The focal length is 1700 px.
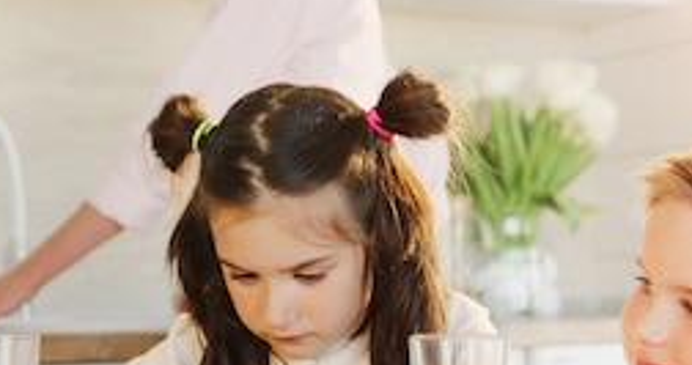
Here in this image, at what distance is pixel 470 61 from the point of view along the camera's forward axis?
3.66 metres

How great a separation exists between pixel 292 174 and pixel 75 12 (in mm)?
1724

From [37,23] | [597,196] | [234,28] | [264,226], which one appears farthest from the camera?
[597,196]

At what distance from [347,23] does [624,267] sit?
1.46 metres

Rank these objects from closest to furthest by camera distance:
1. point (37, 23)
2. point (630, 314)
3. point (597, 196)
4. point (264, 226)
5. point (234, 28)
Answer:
point (630, 314), point (264, 226), point (234, 28), point (37, 23), point (597, 196)

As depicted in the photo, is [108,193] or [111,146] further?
[111,146]

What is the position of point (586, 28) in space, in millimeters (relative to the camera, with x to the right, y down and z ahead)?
(536, -343, 3803)

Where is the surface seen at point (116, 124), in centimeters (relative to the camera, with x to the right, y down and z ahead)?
(-44, -11, 324)

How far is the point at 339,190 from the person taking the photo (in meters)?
1.60

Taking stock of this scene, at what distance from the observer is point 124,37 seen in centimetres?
325

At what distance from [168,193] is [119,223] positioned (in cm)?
8

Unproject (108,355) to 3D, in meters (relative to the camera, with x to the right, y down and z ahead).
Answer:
(-0.35, 0.25, 2.50)

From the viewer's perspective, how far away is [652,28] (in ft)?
11.9

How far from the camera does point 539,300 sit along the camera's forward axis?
3296 mm

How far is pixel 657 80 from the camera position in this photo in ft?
11.8

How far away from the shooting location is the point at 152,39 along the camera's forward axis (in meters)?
3.28

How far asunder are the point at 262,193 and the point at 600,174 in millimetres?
2279

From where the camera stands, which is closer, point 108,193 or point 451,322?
point 451,322

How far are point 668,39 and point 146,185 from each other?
1.58 meters

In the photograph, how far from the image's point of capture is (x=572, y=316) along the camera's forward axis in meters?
3.23

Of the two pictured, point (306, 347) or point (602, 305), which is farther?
point (602, 305)

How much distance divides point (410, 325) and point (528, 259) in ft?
5.50

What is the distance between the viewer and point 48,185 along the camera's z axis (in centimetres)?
317
